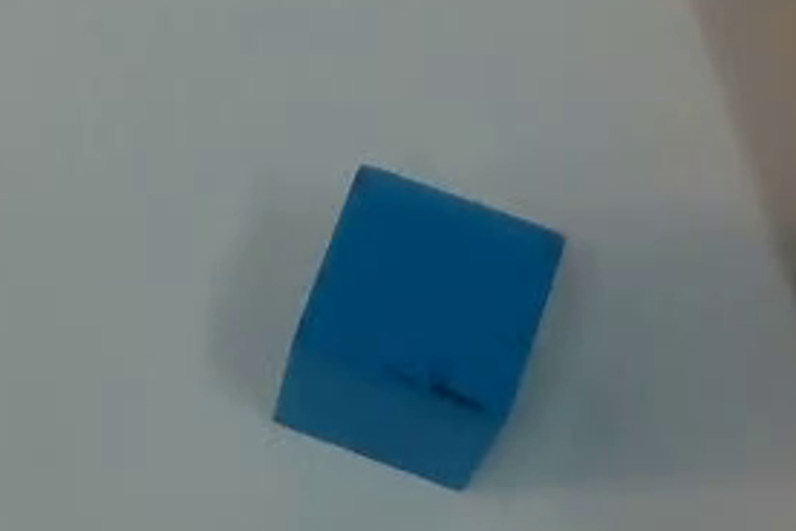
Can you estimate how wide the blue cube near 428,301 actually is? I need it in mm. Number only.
48
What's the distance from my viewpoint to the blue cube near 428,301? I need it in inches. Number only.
15.0
